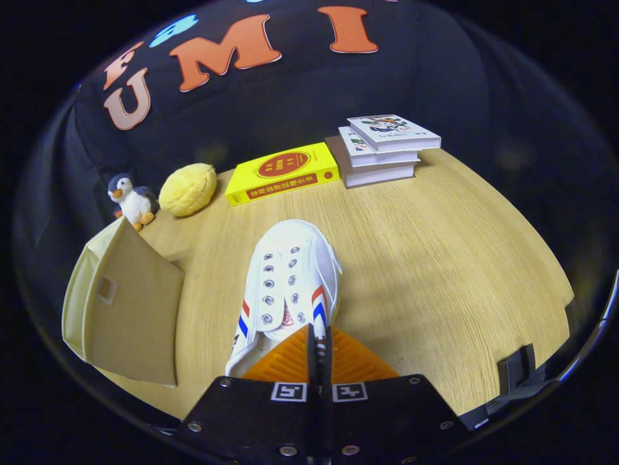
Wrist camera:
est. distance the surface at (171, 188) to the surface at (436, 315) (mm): 597
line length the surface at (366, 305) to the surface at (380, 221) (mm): 168
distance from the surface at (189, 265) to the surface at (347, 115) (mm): 671
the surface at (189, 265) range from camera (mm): 368
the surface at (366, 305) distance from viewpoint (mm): 239
